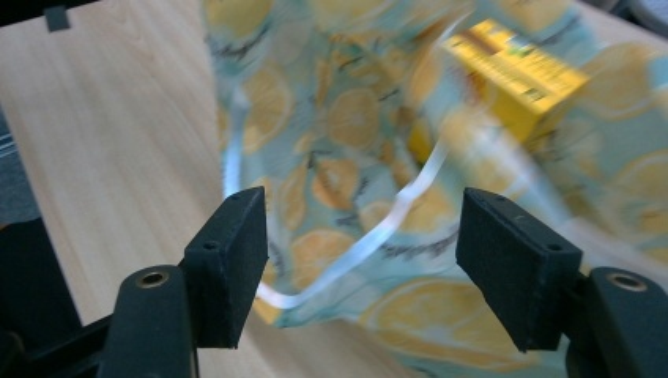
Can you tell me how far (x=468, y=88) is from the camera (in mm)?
172

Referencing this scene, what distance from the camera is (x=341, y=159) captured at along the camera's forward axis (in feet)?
0.81

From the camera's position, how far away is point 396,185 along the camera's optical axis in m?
0.24

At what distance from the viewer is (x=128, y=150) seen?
0.870 feet

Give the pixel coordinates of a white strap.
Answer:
[378, 229]

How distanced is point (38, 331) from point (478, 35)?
1.201 feet

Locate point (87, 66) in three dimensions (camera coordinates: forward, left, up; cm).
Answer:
(32.1, 23.3, 11.5)

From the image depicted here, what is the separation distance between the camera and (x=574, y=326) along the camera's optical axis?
6.7 centimetres

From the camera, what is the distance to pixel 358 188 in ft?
0.78

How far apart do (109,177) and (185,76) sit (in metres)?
0.12

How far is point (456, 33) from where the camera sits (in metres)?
0.18

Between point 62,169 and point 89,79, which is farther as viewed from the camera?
point 89,79

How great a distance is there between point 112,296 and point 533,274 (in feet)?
0.72

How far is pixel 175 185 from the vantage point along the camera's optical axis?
248mm

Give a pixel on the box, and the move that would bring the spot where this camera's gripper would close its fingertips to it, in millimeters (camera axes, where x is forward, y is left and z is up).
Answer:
(517, 74), offset (49, -79, 61)

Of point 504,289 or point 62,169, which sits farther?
point 62,169

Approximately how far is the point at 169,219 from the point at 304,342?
0.400 feet

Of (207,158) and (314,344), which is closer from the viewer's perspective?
(314,344)

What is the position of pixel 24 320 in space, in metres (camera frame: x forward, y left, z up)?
(0.264, 0.240, -0.102)
